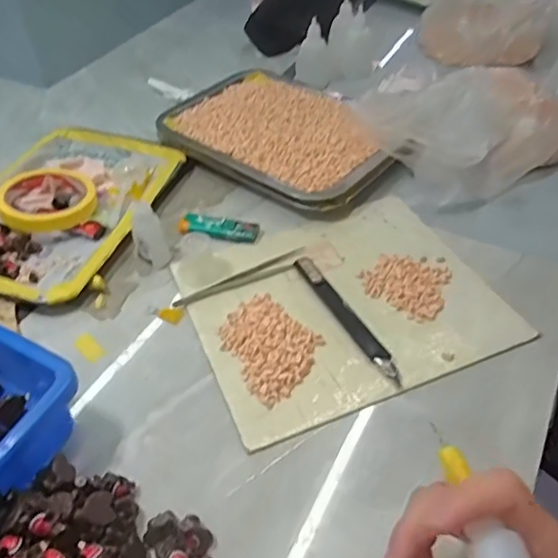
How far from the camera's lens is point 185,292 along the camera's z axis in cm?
47.1

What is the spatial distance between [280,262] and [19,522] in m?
0.286

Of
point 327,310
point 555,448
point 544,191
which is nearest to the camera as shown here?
point 327,310

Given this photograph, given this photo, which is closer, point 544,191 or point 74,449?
point 74,449

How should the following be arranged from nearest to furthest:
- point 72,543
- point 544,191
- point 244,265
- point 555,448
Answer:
point 72,543 < point 244,265 < point 544,191 < point 555,448

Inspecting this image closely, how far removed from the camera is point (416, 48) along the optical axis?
2.652 feet

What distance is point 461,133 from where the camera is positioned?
1.730 feet

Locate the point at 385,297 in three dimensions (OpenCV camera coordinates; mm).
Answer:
(90, 15, 464)

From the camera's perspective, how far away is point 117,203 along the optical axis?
54.9cm

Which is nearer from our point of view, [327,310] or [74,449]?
[74,449]

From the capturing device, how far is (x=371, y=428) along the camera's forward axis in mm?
375

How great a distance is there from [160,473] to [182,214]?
0.869 feet

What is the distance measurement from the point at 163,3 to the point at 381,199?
589 millimetres

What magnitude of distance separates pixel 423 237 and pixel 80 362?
323mm

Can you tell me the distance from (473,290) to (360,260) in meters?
0.097

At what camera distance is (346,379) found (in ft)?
1.340

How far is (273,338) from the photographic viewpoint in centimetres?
42.6

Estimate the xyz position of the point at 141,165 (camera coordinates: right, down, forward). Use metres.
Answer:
(-0.152, -0.126, 0.581)

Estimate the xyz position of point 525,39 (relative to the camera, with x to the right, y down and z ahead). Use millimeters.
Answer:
(326, -318, 726)

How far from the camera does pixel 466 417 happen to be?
1.277 feet

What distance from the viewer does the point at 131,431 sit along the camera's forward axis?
15.09 inches

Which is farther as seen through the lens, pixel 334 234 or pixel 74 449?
pixel 334 234

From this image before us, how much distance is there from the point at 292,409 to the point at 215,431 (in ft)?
0.186
